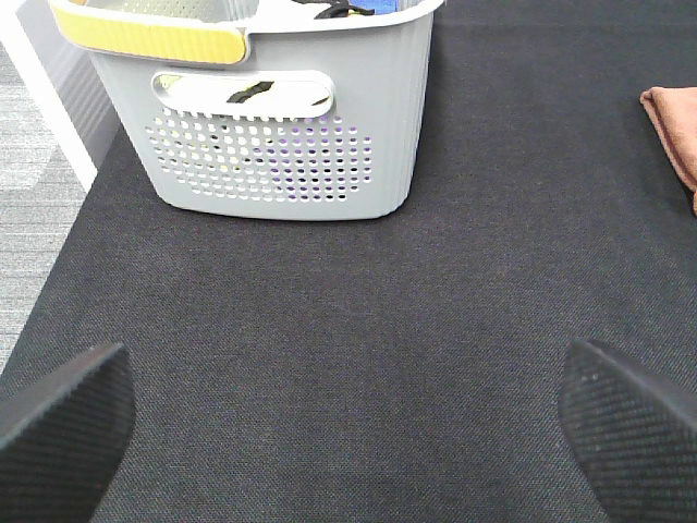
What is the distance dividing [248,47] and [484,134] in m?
0.277

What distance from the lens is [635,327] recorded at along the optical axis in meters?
0.382

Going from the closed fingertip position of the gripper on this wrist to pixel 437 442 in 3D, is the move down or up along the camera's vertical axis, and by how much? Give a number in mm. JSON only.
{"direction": "down", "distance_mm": 96}

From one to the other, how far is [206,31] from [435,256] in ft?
0.761

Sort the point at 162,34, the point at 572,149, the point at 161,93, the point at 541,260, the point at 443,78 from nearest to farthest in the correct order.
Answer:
the point at 162,34 → the point at 161,93 → the point at 541,260 → the point at 572,149 → the point at 443,78

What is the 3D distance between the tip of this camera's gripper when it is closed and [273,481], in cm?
23.8

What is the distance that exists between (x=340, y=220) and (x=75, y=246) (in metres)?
0.220

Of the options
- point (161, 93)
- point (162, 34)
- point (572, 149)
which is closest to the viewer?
point (162, 34)

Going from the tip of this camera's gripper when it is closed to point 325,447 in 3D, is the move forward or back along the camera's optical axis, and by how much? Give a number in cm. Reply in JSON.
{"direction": "forward", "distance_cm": 21.6}

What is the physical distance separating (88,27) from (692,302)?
0.442 m

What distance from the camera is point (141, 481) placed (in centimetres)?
32.8

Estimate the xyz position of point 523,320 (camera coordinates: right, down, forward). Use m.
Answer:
(0.127, 0.060, 0.387)

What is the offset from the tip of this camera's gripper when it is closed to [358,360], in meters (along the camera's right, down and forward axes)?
(0.009, 0.053, 0.252)

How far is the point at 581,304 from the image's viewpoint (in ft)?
1.293

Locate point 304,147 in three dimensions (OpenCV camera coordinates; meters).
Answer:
(-0.030, -0.064, 0.381)

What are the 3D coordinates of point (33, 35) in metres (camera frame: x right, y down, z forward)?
(-0.307, -0.198, 0.531)

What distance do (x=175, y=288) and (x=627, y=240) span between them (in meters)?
0.356

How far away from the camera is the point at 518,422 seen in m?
0.343

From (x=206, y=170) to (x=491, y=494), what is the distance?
29.4 cm

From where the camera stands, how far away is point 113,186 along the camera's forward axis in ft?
1.615

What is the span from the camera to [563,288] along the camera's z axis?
1.321 feet

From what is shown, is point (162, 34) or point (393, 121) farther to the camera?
point (393, 121)

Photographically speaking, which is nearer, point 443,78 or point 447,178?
point 447,178

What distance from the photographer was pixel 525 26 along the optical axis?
2.100 feet

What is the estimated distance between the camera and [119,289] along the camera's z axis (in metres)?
0.419

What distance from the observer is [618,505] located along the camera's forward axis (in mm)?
102

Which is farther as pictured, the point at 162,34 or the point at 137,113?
the point at 137,113
